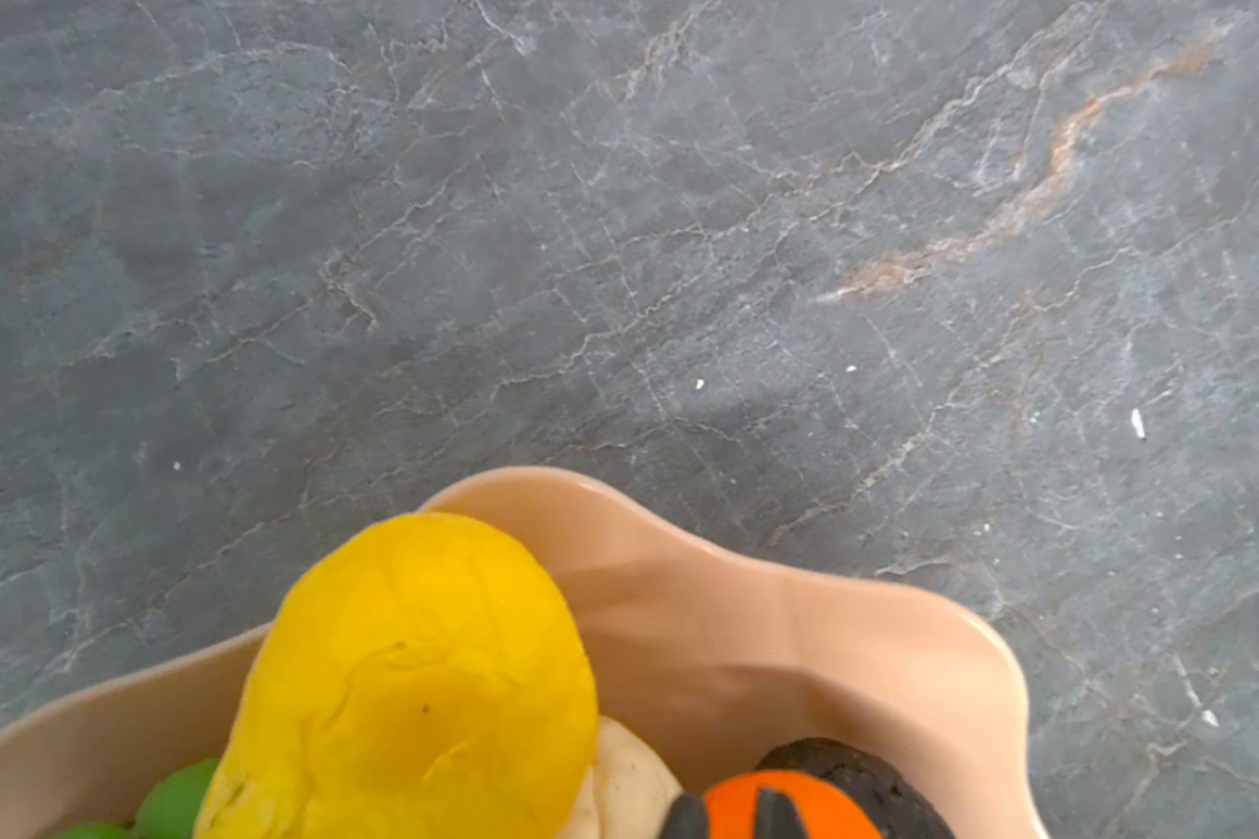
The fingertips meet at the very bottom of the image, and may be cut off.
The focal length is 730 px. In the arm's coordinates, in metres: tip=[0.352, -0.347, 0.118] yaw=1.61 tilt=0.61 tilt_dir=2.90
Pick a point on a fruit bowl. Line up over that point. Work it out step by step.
Fruit bowl: at (745, 653)
Spot straight below the gripper: (662, 682)
Offset right in the image ≈ 0.018 m
Offset up in the image ≈ 0.006 m
Image right, in the arm's axes = (cos(yaw), sin(yaw)) = (cos(1.61), sin(1.61)) = (-0.039, 0.999)
Image up, in the arm's axes = (-sin(yaw), cos(yaw)) = (-0.999, -0.039)
Move = offset right × image right + offset up × image up = 0.018 × (-0.039, 0.999) + 0.006 × (-0.999, -0.039) = (-0.007, 0.018) m
Target = tip + move = (0.352, -0.347) + (-0.007, 0.018) = (0.345, -0.329) m
Length of the move = √((-0.007)² + 0.018²) = 0.019 m
Already lined up (within 0.02 m)? 0.019 < 0.02, so yes
